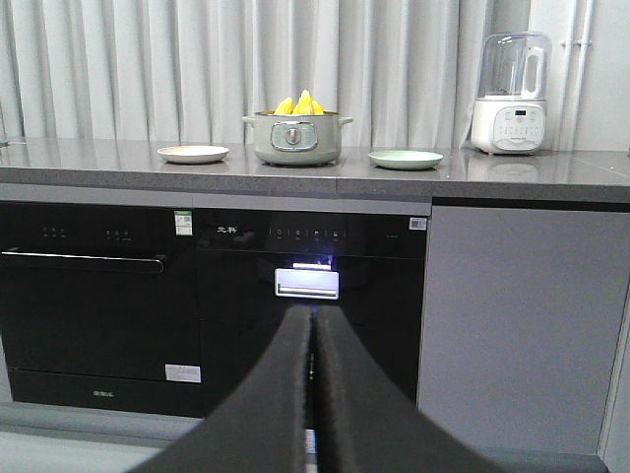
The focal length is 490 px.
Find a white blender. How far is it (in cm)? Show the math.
Pixel: (511, 94)
Edges: (503, 154), (513, 32)
Size in the image = sqrt((513 - 503)**2 + (154 - 32)**2) = 122 px
Real size ~ 36.6 cm
Depth = focal length * real size / size in the image = 490 * 36.6 / 122 = 147.0 cm
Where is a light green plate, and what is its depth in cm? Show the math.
Pixel: (406, 159)
Edges: (370, 160), (441, 160)
Size in the image = 441 - 370 = 71 px
Real size ~ 17.9 cm
Depth = focal length * real size / size in the image = 490 * 17.9 / 71 = 123.5 cm
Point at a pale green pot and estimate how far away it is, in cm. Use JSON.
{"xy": [296, 138], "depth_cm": 123.4}
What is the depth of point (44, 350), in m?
1.41
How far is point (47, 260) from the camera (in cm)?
130.8
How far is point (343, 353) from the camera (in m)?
0.09
